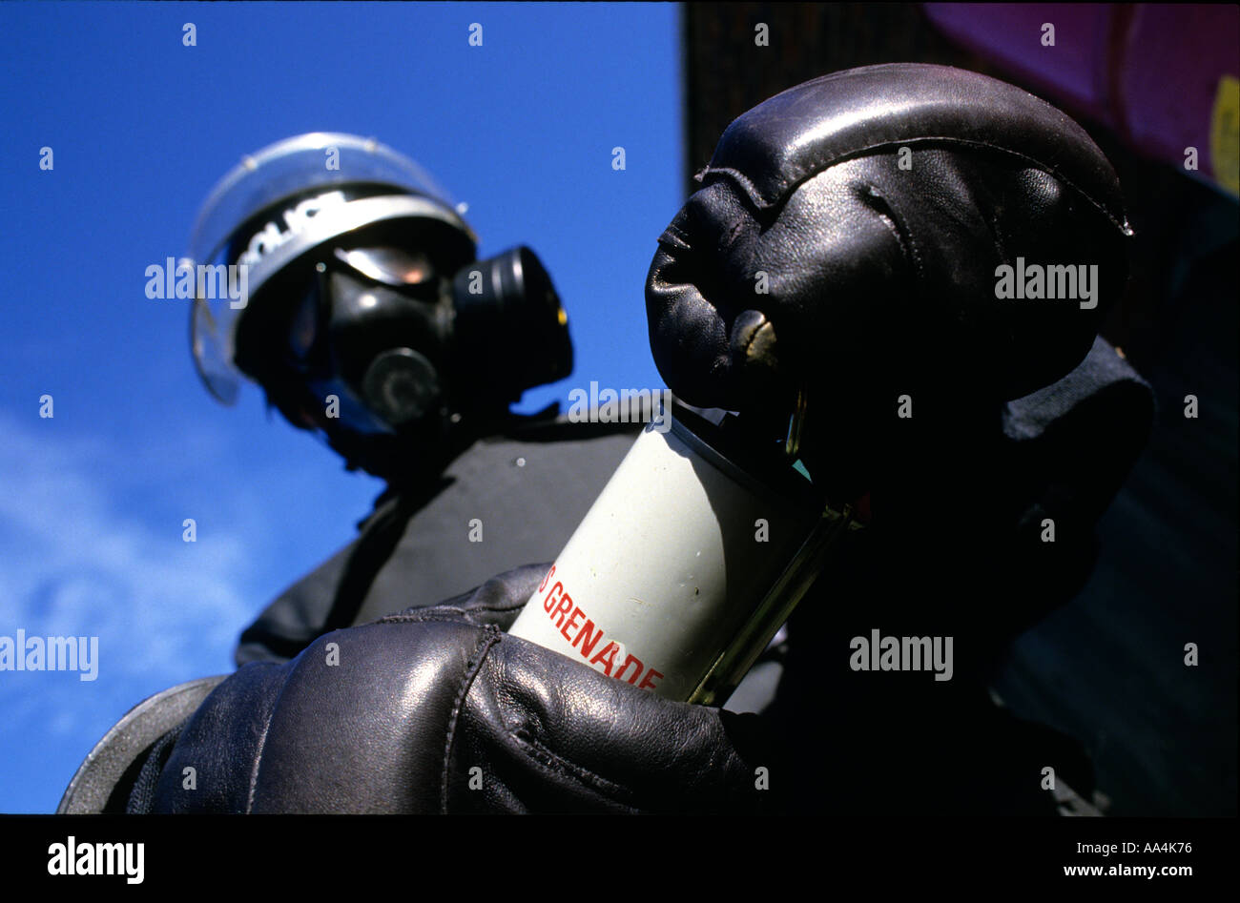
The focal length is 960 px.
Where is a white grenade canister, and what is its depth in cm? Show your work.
Pixel: (677, 561)
Endpoints: (586, 663), (772, 454)
Span in pixels = √((772 − 586)² + (663 − 454)²) = 280 px
Physical span ≈ 9.0 cm
Depth = focal length × physical span / span in pixels = 960 × 9.0 / 280 = 30.9 cm
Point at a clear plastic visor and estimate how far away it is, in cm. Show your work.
Pixel: (259, 196)
Endpoints: (190, 345), (359, 139)
Span in pixels = √((359 − 190)² + (345 − 139)²) = 266 px
Physical span ≈ 20.5 cm
Depth = focal length × physical span / span in pixels = 960 × 20.5 / 266 = 74.0 cm
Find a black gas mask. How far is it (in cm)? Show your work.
Pixel: (368, 304)
Endpoints: (201, 211), (525, 390)
Span in pixels = √((525 − 201)² + (390 − 211)²) = 370 px
Physical span ≈ 25.7 cm
Depth = focal length × physical span / span in pixels = 960 × 25.7 / 370 = 66.7 cm
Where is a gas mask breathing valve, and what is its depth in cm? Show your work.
Pixel: (401, 386)
Endpoints: (372, 361), (429, 411)
Span in pixels = √((429 − 372)² + (411 − 361)²) = 76 px
Physical span ≈ 4.9 cm
Depth = focal length × physical span / span in pixels = 960 × 4.9 / 76 = 61.9 cm
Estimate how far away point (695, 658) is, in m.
0.315
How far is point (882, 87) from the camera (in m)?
0.307
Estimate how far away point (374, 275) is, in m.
0.648
